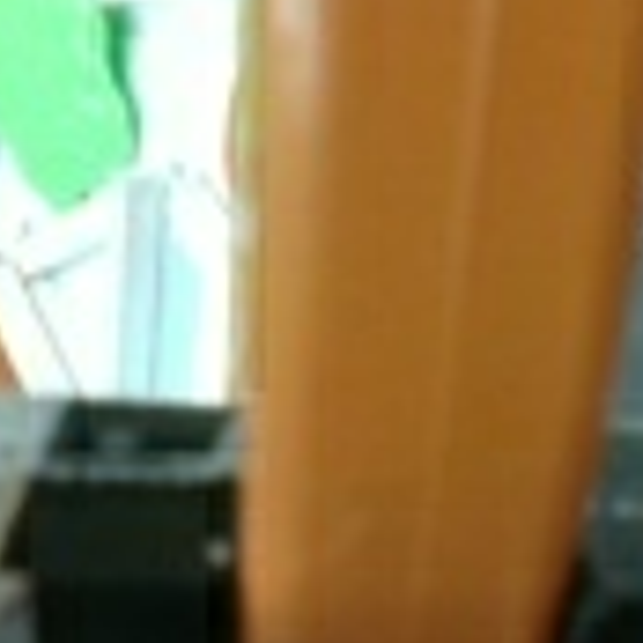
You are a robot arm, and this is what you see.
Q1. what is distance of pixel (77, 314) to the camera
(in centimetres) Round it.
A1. around 32 centimetres

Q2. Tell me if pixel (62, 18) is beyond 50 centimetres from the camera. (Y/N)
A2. N

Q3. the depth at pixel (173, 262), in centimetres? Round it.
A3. around 27 centimetres

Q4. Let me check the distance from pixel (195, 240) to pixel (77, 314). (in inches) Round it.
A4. around 3 inches

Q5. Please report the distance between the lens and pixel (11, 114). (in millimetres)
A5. around 320 millimetres

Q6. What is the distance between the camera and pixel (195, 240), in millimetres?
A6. around 258 millimetres

